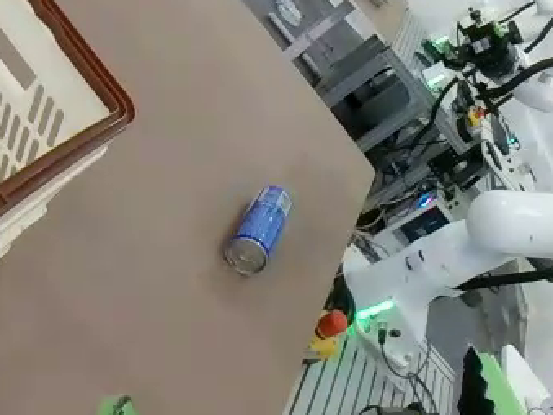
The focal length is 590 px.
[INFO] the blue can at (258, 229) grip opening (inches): 2
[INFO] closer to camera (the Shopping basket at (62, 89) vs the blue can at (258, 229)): Shopping basket
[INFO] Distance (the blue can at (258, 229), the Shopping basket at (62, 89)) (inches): 14
